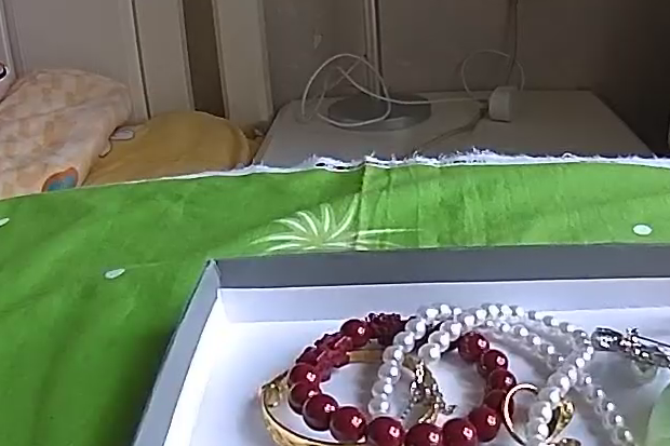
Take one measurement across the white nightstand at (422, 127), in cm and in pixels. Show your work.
True size ≈ 51.7 cm
Opposite edges: (268, 132), (623, 122)
Size in the image = √((623 - 268)² + (132 - 122)²) = 355 px
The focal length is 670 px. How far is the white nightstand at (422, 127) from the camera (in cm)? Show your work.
Distance = focal length · true size / size in the image = 670 · 51.7 / 355 = 97.6 cm
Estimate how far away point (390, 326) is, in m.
0.26
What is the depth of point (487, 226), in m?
0.35
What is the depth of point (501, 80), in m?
1.03
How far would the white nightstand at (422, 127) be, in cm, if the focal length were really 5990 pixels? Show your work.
Distance = focal length · true size / size in the image = 5990 · 51.7 / 355 = 872.3 cm
